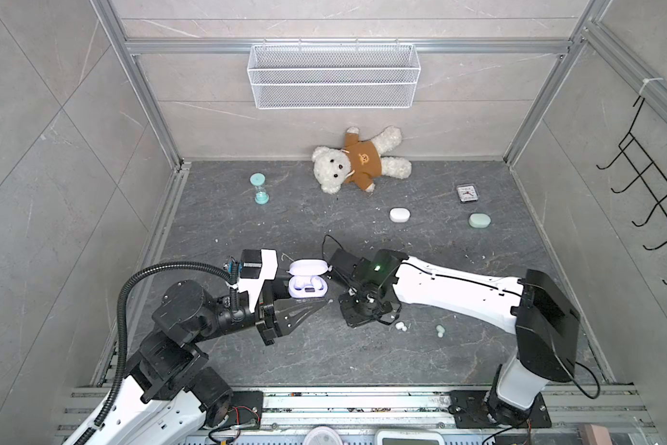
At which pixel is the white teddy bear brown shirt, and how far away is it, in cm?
(359, 162), 112.6 cm
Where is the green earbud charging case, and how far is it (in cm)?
(477, 220), 105.6 cm
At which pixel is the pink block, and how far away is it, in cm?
(596, 437), 69.9 cm
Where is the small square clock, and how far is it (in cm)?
(467, 193), 111.1 cm
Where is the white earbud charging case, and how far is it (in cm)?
(397, 214), 106.4 cm
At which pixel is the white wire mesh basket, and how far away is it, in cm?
(377, 78), 90.9 cm
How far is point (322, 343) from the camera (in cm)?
84.4
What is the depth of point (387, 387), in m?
0.786
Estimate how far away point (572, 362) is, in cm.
45.3
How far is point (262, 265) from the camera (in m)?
0.465
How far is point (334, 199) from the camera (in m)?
1.125
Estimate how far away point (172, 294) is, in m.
0.463
